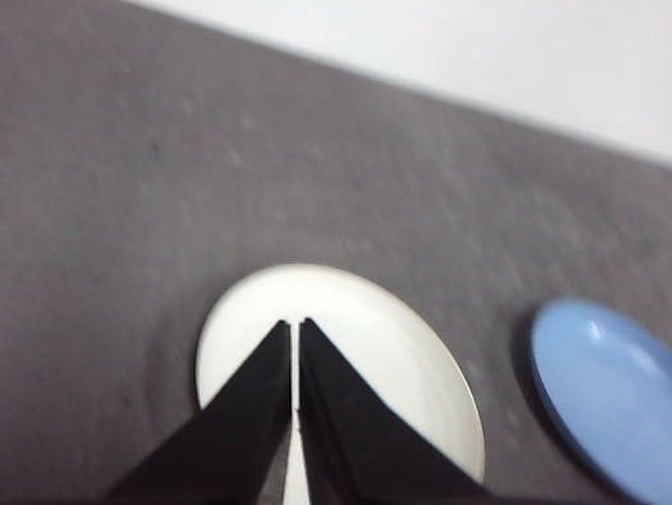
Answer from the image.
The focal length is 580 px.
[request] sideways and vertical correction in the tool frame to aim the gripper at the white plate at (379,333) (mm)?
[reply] Aligning the claw with the white plate at (379,333) in the end effector's frame takes 65 millimeters to the right and 191 millimeters down.
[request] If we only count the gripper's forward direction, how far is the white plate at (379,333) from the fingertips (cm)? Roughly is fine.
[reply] In the pointing direction, the distance still to close between the jaws and the white plate at (379,333) is 29 centimeters.
